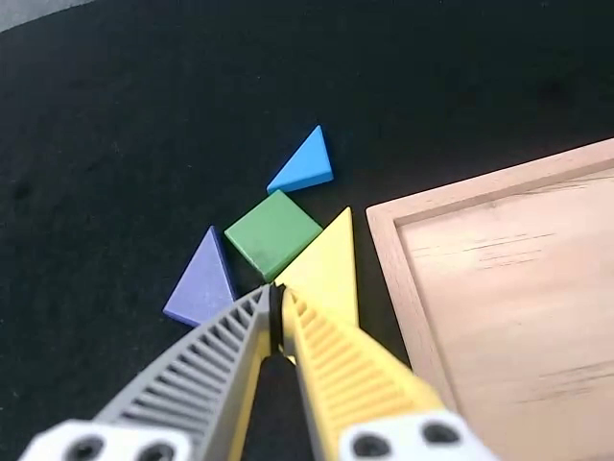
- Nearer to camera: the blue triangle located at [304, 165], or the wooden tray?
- the wooden tray
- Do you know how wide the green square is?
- 3.5 cm
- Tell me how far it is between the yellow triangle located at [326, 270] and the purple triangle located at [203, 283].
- 5.6 cm
